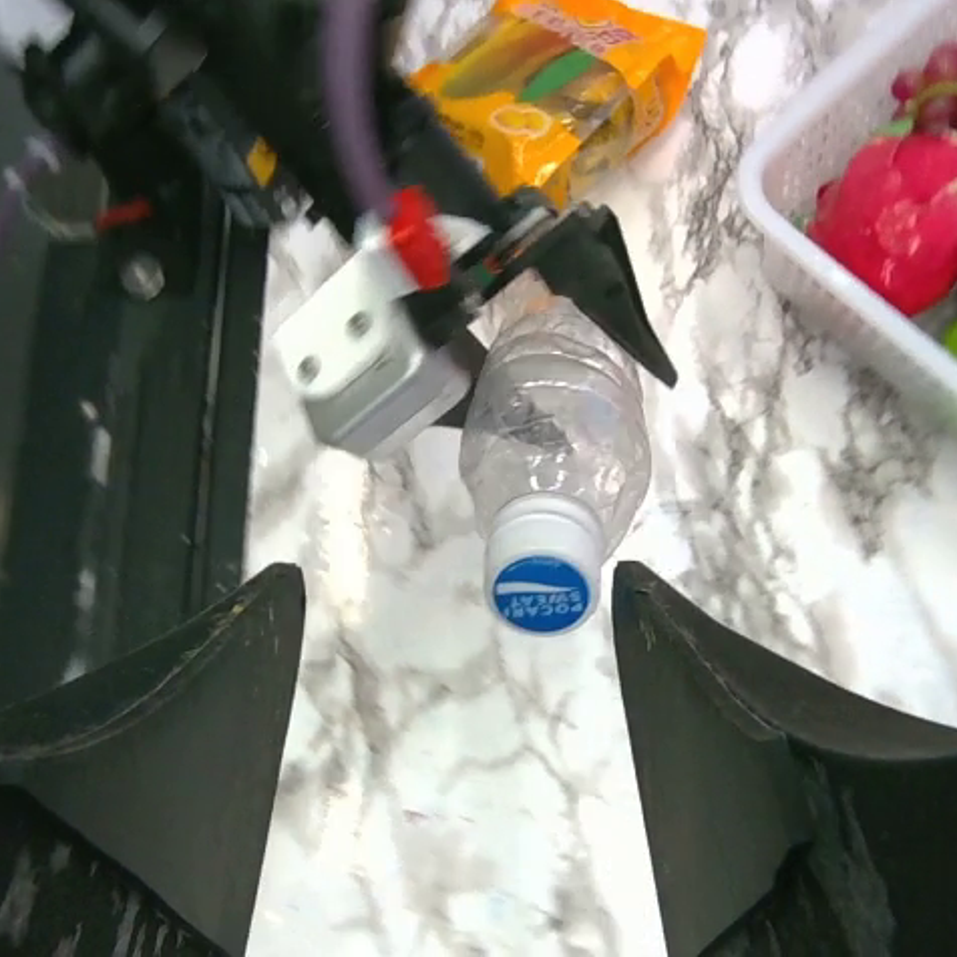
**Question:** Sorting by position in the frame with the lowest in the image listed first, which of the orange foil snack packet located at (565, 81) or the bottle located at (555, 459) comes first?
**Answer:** the bottle

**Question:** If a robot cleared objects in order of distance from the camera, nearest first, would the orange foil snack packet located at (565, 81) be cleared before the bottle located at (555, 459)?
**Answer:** no

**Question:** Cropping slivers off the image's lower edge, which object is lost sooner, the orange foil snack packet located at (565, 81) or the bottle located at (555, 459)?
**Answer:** the bottle

